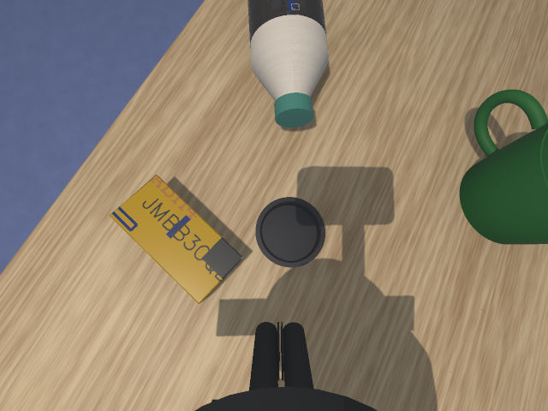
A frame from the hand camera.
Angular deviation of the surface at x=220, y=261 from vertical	90°
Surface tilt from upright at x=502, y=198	3°
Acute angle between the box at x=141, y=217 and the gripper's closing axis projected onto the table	42°
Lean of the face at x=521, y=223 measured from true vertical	3°
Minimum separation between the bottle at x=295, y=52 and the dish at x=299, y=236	2 in
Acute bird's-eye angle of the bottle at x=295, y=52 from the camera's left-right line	87°
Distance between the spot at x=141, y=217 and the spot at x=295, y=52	6 in
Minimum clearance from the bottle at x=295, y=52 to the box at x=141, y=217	4 in
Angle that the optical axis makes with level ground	75°
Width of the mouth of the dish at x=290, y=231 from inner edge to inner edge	2 in
